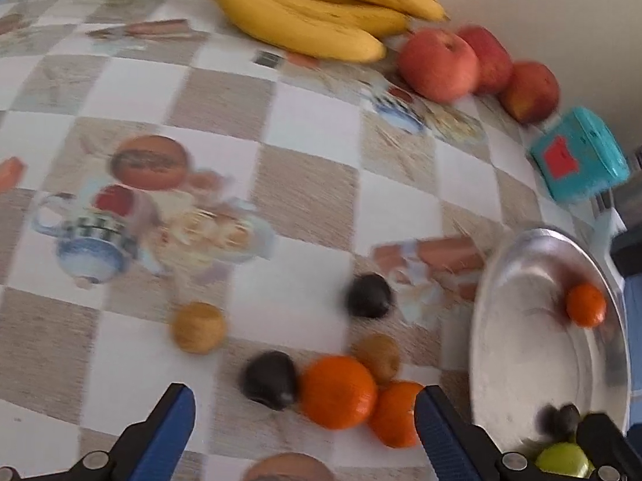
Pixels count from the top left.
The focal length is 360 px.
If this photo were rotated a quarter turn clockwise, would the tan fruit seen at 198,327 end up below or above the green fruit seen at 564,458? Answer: above
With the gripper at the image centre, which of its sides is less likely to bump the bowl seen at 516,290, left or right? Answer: left
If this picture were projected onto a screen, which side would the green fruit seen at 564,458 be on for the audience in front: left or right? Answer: right
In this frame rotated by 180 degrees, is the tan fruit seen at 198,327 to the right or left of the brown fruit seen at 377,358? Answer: right
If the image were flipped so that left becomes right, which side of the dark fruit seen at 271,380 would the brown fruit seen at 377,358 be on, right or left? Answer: left
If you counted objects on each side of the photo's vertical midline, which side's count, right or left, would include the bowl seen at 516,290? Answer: right
